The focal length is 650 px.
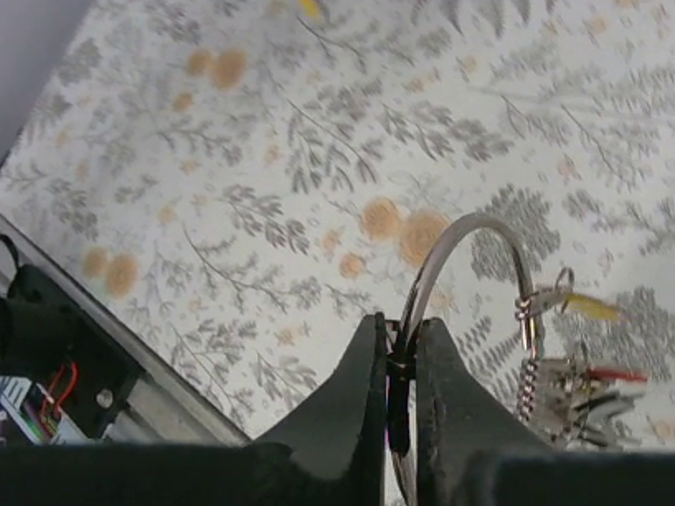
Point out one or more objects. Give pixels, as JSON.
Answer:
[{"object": "thin silver keyring", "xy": [448, 246]}]

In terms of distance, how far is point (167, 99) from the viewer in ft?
1.994

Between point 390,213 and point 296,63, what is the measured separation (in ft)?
0.552

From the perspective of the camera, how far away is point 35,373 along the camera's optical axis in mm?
561

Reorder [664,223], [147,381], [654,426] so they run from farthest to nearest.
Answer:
[147,381], [664,223], [654,426]

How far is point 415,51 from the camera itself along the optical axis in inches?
18.42

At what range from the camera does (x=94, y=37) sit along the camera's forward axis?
2.296 ft

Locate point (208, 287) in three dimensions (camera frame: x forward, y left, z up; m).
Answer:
(0.520, 0.099, -0.027)

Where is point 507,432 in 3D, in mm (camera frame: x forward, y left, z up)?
(81, -22, -23)

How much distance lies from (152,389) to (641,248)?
380 millimetres

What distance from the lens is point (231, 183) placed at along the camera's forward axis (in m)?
0.535

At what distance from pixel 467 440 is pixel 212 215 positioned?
479 millimetres

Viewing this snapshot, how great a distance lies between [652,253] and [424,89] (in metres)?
0.197

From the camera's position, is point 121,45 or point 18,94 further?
point 18,94

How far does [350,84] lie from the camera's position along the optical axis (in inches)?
19.40

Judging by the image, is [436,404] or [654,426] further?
[654,426]

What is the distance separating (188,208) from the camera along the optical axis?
0.556 m

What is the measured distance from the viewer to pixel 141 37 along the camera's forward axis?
655 mm
